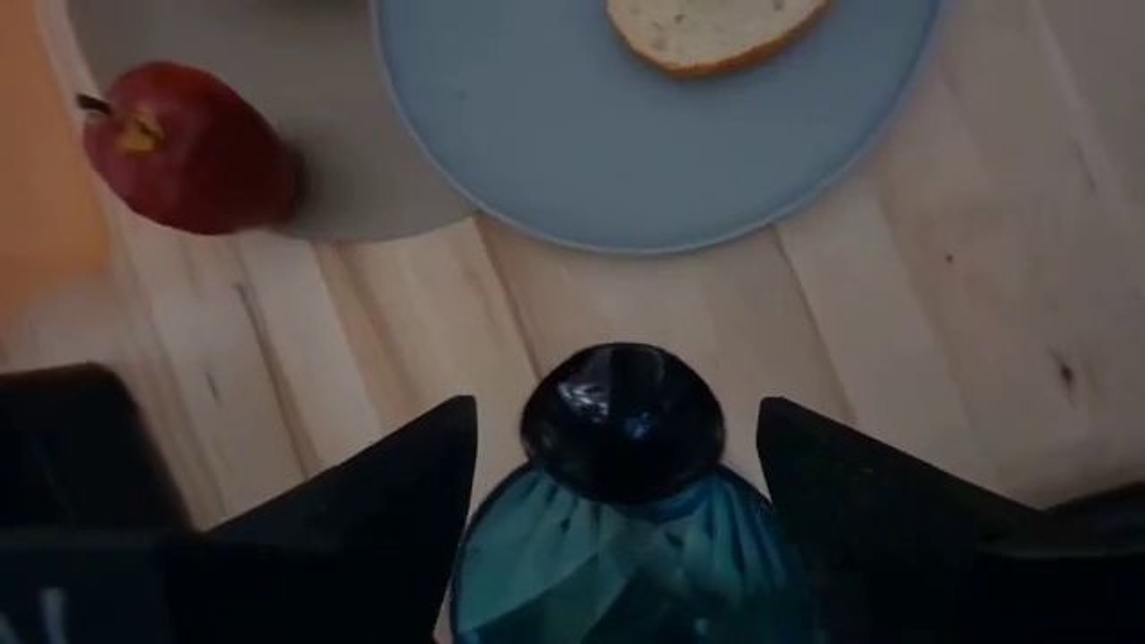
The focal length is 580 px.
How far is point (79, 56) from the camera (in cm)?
34.6
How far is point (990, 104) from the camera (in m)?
0.26
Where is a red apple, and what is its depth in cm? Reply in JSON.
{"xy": [188, 154], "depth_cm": 24.5}
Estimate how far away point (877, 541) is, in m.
0.07
